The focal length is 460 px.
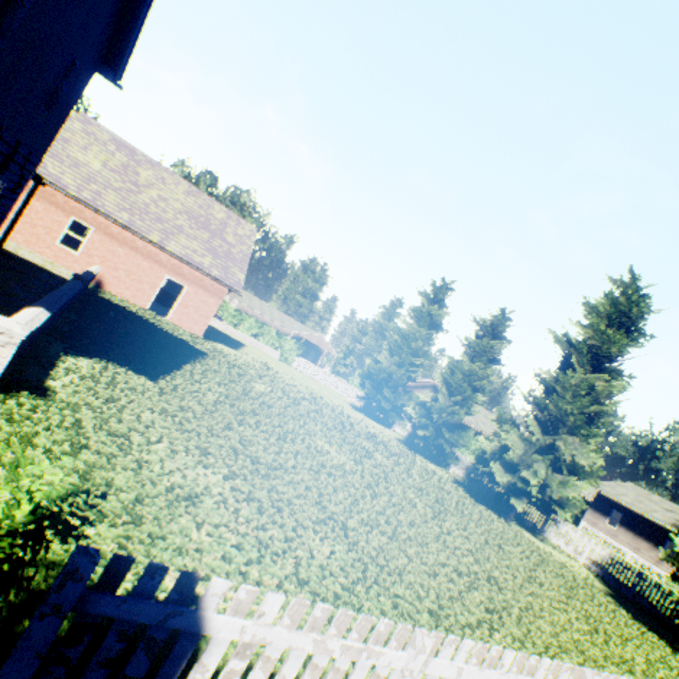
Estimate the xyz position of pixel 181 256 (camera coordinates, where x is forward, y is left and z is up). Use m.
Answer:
(25.77, 8.43, 4.43)

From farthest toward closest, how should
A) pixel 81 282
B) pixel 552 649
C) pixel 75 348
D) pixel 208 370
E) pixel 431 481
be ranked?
pixel 431 481 > pixel 208 370 > pixel 81 282 > pixel 75 348 > pixel 552 649

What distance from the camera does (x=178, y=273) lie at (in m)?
26.1

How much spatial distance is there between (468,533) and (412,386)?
34143 mm

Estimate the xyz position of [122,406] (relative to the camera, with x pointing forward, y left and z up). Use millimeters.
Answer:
(8972, 4053, -1280)

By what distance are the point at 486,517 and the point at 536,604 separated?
8.39 meters

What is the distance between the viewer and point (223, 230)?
29.6 meters

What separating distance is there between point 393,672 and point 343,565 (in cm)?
396

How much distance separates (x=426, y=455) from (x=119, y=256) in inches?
871

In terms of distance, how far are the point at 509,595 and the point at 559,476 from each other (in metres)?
12.4

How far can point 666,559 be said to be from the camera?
1526cm

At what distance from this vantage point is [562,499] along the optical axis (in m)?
21.2

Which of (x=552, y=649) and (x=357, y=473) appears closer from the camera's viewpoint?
(x=552, y=649)

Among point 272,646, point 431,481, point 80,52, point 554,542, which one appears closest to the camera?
point 272,646

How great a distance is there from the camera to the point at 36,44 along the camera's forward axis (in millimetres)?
9626

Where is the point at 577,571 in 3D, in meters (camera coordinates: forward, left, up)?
(18.55, -10.06, -9.81)

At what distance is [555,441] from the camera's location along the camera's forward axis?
2181 cm

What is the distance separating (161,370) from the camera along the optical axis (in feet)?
44.6

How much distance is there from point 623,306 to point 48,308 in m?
22.5

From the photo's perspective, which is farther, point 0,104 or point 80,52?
point 80,52

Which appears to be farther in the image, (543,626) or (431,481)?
(431,481)

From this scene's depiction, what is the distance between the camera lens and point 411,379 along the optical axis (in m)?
35.9

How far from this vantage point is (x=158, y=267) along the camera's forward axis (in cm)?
2562
